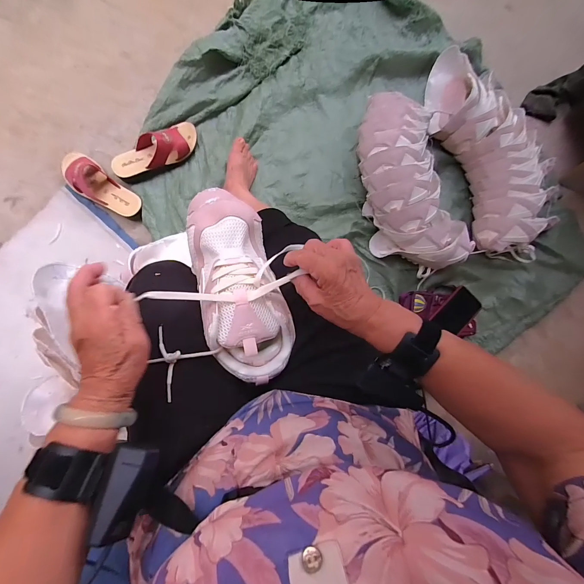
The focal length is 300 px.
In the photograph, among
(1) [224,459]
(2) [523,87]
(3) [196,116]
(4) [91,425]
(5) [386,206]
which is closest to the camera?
(4) [91,425]

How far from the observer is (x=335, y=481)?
23.9 centimetres

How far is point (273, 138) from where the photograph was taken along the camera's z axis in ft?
2.685

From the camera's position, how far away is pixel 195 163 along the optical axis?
79.3 centimetres

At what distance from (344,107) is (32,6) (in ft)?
2.958

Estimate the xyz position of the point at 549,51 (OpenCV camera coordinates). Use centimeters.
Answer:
(70.8, -66.2, 82.4)

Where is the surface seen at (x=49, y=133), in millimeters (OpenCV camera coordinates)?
(-620, -406, 768)

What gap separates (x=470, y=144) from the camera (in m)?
0.782

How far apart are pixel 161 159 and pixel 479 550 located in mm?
863

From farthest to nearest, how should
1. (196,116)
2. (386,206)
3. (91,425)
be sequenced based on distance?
1. (196,116)
2. (386,206)
3. (91,425)

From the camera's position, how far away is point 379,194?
0.719 m

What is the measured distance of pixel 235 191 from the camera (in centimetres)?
71.6

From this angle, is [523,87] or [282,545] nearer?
[282,545]

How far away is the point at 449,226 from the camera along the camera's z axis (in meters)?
0.744

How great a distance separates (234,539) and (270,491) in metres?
0.050

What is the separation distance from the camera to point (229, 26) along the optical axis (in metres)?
0.807

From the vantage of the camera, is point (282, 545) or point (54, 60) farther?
point (54, 60)

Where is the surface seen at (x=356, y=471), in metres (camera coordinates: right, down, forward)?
(0.053, 0.147, 0.246)

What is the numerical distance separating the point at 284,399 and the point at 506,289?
29.40 inches

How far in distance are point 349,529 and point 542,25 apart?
127.4 centimetres

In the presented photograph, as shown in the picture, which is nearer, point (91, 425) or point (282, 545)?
point (282, 545)

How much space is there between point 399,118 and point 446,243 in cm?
31.3

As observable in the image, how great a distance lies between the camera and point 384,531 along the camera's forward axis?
0.192 m
